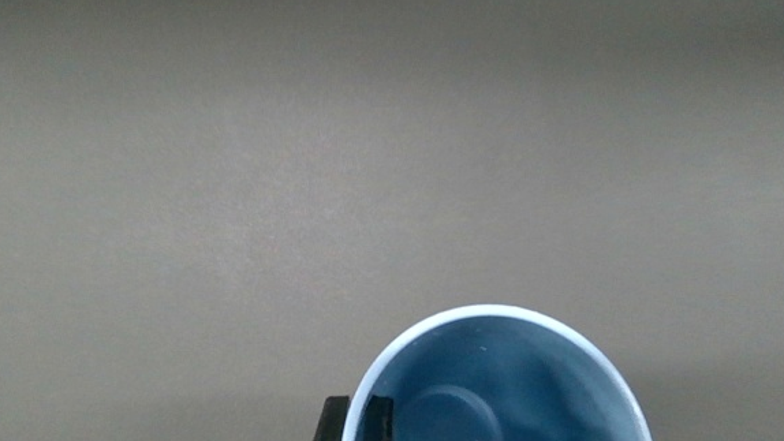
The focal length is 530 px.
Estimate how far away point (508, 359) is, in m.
0.18
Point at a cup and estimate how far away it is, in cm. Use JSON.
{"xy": [496, 385], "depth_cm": 20.3}
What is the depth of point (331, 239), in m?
0.34
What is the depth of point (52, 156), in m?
0.35
